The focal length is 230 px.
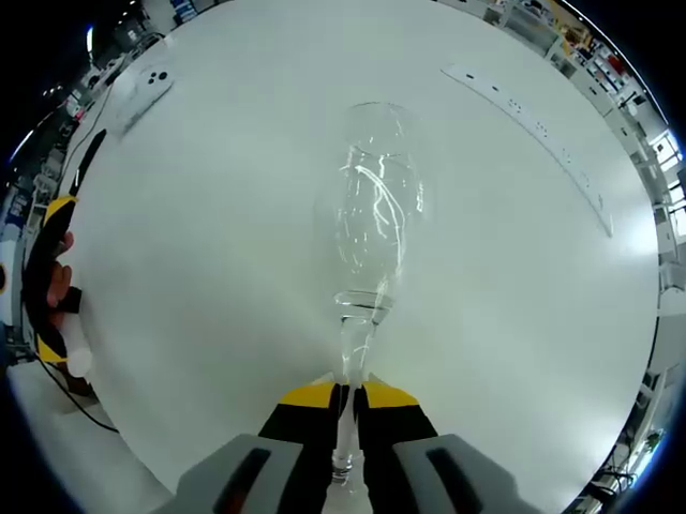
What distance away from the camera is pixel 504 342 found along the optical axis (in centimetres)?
12.5

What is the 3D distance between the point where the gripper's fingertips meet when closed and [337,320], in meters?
0.03

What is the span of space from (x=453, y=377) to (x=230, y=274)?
0.16 m

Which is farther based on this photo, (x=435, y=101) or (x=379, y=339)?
(x=435, y=101)

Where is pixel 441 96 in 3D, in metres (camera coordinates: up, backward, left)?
(0.172, -0.157, -0.093)

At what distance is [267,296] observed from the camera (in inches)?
5.16

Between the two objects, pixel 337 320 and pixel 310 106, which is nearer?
pixel 337 320

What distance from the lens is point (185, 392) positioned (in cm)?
12.0

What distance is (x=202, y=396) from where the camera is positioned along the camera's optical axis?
0.395 ft

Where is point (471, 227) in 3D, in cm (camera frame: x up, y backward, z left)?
(3.1, -13.7, -8.6)

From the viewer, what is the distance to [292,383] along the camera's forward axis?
0.405 feet

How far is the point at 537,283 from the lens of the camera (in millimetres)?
131

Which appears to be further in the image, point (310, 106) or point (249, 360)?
point (310, 106)

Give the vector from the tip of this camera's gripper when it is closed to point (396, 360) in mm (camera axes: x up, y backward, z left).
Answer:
(3, 2, -19)

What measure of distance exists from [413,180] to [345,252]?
6.8 cm

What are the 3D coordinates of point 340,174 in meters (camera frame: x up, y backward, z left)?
(0.065, -0.138, 0.004)

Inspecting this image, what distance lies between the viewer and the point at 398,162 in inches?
5.46

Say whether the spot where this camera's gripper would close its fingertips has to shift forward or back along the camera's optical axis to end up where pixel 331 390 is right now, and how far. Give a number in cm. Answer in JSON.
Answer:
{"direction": "back", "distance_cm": 3.9}

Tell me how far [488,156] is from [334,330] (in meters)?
0.18

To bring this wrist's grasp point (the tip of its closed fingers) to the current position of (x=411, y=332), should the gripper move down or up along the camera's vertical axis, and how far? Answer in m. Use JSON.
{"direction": "up", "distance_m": 0.020}

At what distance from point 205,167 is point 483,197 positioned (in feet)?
0.73

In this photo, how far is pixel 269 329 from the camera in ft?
0.42

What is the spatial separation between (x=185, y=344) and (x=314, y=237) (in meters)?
0.12

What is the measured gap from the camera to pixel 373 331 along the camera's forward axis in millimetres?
127

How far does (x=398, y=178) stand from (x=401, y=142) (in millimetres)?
34
